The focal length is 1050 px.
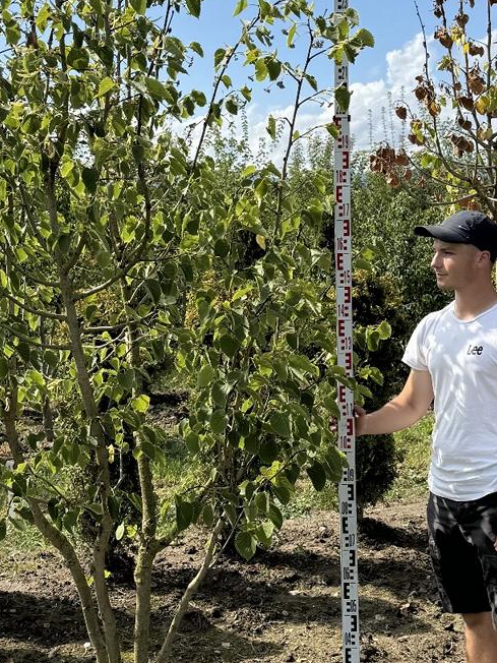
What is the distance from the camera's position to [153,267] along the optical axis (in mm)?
3536

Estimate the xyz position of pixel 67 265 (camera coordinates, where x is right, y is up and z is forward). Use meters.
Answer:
(-0.60, 0.22, 3.47)

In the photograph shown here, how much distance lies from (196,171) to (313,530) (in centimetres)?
496

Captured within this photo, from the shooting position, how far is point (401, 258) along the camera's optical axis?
1632cm

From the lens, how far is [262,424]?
10.6ft

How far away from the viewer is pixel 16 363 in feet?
12.2

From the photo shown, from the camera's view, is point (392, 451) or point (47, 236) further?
point (392, 451)

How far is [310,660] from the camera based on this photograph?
5474 millimetres

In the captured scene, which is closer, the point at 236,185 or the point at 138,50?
the point at 138,50

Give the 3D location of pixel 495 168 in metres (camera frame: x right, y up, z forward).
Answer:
(1.11, 0.74, 4.76)

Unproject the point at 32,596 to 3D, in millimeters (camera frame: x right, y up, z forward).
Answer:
(-1379, -1679, 6660)

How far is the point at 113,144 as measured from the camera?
3286 mm

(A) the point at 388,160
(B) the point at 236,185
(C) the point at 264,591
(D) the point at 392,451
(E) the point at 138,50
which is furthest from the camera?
(D) the point at 392,451

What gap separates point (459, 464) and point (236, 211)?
1257mm

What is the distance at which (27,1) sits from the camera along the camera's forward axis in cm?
318

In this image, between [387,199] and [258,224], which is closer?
[258,224]

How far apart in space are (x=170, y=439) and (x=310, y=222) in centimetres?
124

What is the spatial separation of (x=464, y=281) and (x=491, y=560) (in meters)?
1.00

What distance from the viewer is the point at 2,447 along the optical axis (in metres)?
4.73

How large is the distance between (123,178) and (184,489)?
1.10 metres

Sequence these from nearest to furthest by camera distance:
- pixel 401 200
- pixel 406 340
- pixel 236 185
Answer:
pixel 236 185 < pixel 406 340 < pixel 401 200

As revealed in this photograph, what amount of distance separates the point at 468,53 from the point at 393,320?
4.26 m

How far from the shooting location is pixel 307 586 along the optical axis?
6829 millimetres
